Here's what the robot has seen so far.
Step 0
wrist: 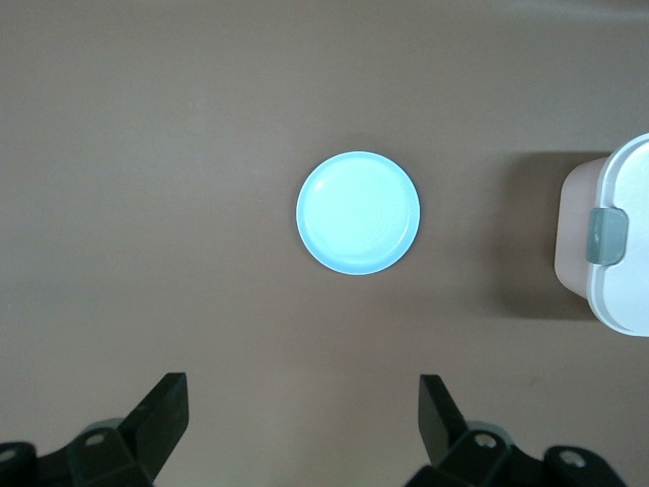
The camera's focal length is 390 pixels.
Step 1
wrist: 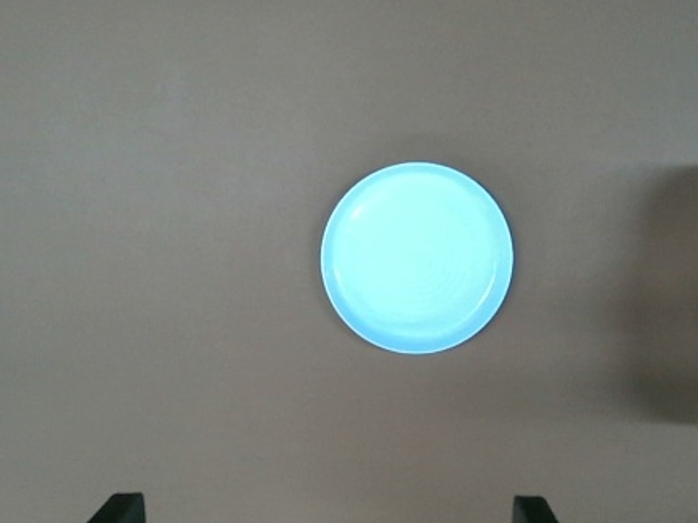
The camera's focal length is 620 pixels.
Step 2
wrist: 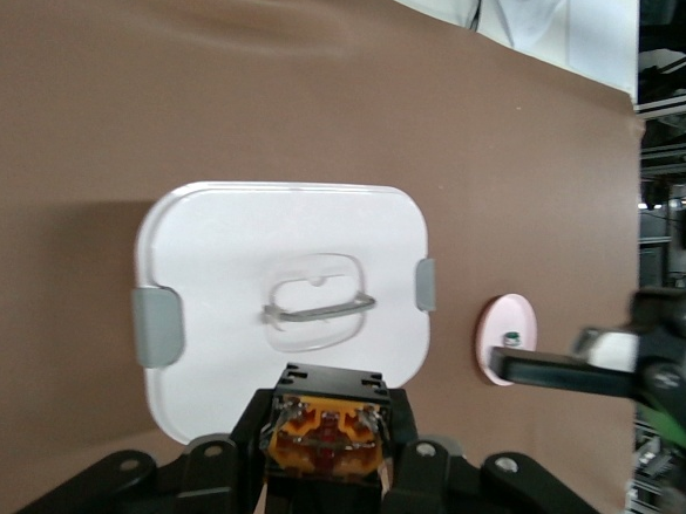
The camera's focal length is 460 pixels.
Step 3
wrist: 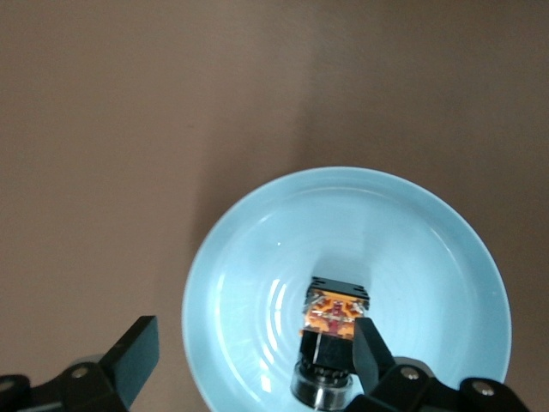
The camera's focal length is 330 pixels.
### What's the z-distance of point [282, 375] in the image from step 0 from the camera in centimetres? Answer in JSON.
{"answer_cm": 65.0}

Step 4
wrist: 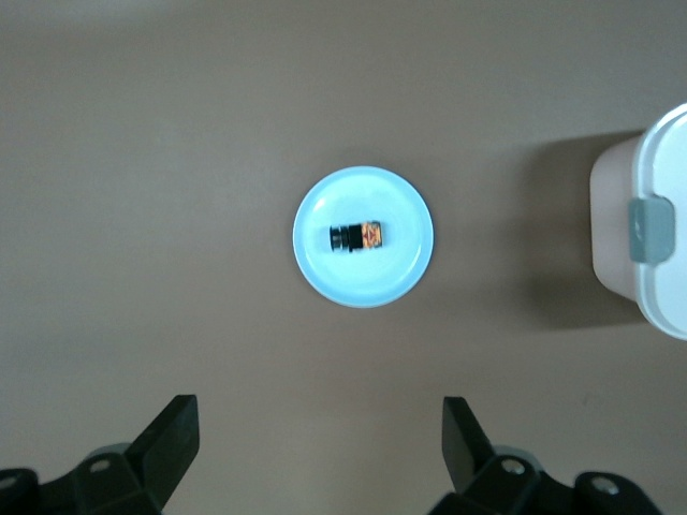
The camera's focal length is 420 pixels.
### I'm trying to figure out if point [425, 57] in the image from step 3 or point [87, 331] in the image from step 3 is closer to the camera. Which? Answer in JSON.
{"answer": "point [425, 57] in the image from step 3"}

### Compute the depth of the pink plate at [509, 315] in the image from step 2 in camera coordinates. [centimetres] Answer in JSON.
{"answer_cm": 91.2}

